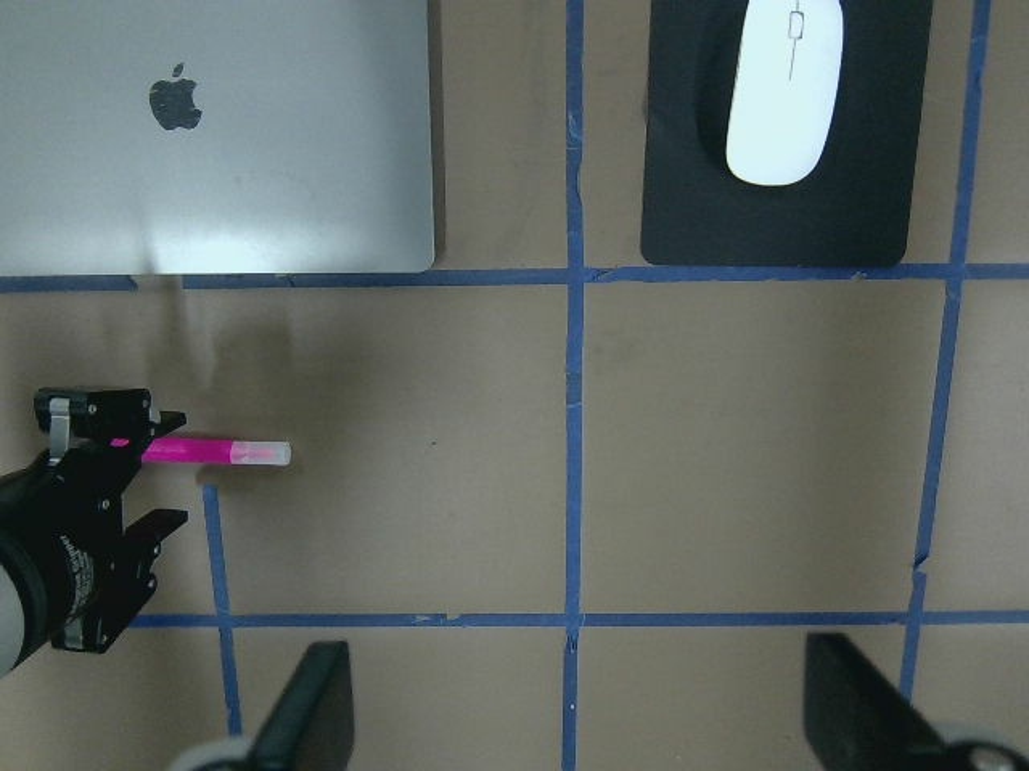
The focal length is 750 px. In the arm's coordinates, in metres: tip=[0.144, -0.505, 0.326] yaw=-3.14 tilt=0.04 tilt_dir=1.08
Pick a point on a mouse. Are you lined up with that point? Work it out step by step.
Mouse: pixel (791, 40)
Where the gripper would land: (546, 398)
Gap right in the image ≈ 0.141 m
Gap up in the image ≈ 0.209 m
Image right, in the arm's axes = (cos(yaw), sin(yaw)) = (cos(-3.14), sin(-3.14)) = (-1.000, -0.002)
Image up, in the arm's axes = (-sin(yaw), cos(yaw)) = (0.002, -1.000)
Move = gap right × image right + gap up × image up = 0.141 × (-1.000, -0.002) + 0.209 × (0.002, -1.000) = (-0.141, -0.209) m
New position = tip + move = (0.144, -0.505) + (-0.141, -0.209) = (0.003, -0.714) m
Distance to move = √((-0.141)² + (-0.209)²) = 0.252 m
Lined up (within 0.02 m)? 0.252 ≥ 0.02, so no
